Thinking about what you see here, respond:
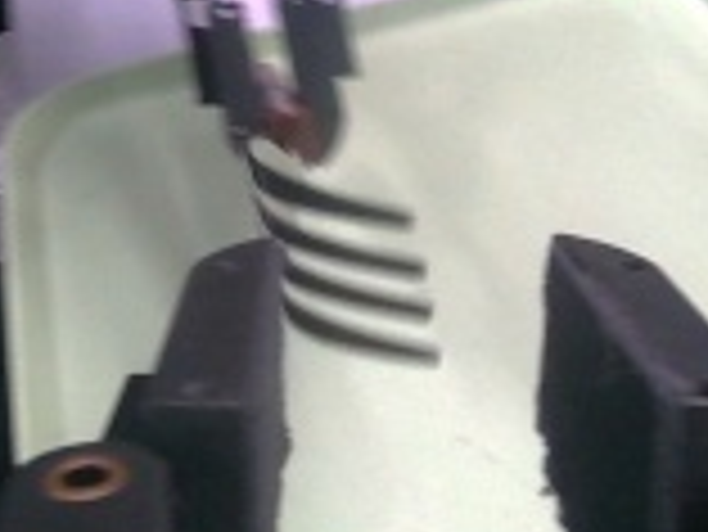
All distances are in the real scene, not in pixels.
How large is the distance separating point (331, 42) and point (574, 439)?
14.6cm

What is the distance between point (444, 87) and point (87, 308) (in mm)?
145

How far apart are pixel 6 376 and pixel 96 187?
0.293 ft

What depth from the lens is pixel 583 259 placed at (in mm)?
97

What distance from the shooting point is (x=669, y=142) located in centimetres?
31.5

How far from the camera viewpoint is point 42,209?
32.6 cm

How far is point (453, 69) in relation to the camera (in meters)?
0.352

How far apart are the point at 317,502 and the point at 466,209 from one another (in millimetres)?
108

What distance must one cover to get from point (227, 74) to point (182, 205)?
11.4 centimetres

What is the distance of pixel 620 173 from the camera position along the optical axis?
1.010 feet

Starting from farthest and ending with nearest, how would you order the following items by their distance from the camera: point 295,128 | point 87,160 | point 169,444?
point 87,160 → point 295,128 → point 169,444

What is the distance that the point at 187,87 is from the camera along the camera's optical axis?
360 mm

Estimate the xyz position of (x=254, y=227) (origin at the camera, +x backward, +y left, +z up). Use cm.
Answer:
(-31.0, 3.2, 1.2)

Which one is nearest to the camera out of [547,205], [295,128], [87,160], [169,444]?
[169,444]

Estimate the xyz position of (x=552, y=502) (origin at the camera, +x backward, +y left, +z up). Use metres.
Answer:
(-0.236, -0.047, -0.057)

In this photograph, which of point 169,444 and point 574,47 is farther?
point 574,47

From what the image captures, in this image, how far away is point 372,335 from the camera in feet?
0.904

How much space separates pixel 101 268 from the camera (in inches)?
11.97

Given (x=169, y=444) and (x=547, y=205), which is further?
(x=547, y=205)

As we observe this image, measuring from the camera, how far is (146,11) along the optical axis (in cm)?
40.2

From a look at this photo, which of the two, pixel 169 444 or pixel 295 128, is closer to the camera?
pixel 169 444

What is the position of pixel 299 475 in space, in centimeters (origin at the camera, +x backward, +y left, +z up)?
(-24.8, 1.4, -5.3)
